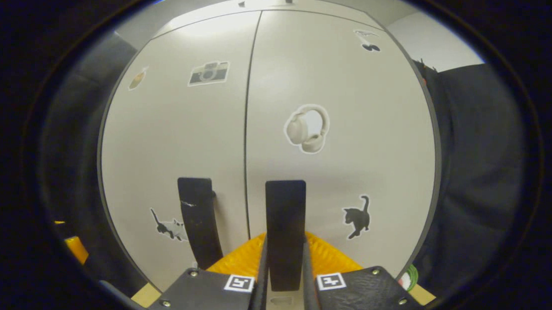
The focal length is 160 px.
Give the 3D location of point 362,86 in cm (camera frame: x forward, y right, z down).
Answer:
(14.0, 9.1, -8.6)

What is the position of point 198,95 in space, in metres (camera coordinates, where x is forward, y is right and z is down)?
(0.139, -0.078, -0.070)

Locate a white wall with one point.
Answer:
[427,41]

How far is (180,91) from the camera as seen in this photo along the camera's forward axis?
0.458ft

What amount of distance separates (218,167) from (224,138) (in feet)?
0.096

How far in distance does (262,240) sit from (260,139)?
9.8 centimetres

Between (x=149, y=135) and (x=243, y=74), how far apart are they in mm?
126

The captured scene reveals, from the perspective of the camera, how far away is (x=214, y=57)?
143mm

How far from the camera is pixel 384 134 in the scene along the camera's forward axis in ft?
0.447

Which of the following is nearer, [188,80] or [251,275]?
[251,275]

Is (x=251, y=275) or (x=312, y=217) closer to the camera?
(x=251, y=275)

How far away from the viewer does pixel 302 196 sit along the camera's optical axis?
110 millimetres

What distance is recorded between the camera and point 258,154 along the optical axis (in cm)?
13.5

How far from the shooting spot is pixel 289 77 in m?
0.141

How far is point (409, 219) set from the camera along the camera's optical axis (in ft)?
0.427

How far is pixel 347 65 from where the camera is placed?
0.143 m

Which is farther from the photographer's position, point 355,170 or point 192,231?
point 355,170

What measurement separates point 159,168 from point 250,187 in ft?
0.330
